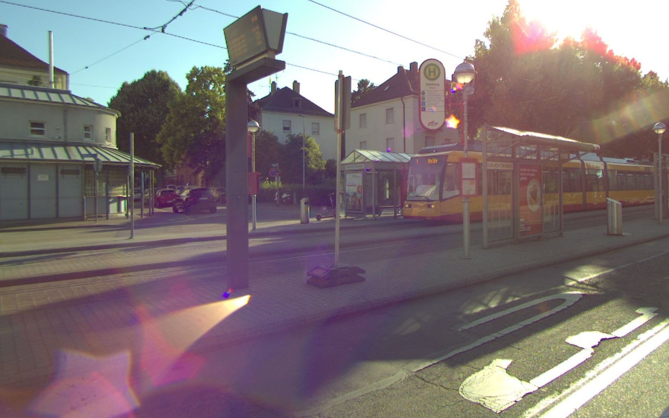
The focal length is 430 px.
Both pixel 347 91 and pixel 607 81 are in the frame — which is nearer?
pixel 347 91

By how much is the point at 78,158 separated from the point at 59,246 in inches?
408

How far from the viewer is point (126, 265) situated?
313 inches

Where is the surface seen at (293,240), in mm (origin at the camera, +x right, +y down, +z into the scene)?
(-1049, 783, 11099)

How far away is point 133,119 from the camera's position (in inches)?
2424

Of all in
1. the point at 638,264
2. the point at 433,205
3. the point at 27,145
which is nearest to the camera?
the point at 638,264

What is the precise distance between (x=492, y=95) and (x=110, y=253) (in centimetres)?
2606

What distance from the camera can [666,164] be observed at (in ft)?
57.4

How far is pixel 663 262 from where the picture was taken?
27.6 ft

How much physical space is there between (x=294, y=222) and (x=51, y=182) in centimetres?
1096

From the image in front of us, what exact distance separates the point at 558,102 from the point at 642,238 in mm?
23134

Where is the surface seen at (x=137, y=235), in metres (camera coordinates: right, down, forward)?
(-6.31, 0.80, 14.01)

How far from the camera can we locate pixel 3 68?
31559mm

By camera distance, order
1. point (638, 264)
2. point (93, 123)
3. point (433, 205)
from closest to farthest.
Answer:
point (638, 264) → point (433, 205) → point (93, 123)

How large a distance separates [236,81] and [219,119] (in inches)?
1569

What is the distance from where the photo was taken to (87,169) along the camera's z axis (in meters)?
21.1

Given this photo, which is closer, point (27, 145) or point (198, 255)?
point (198, 255)

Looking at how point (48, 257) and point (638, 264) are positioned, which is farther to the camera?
point (48, 257)

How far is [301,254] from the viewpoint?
9.70 metres

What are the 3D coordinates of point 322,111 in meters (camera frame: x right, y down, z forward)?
(-1.54, -12.56, 57.52)

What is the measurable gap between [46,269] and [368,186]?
53.8 ft

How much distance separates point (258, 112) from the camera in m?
53.6

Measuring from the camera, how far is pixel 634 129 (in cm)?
4176
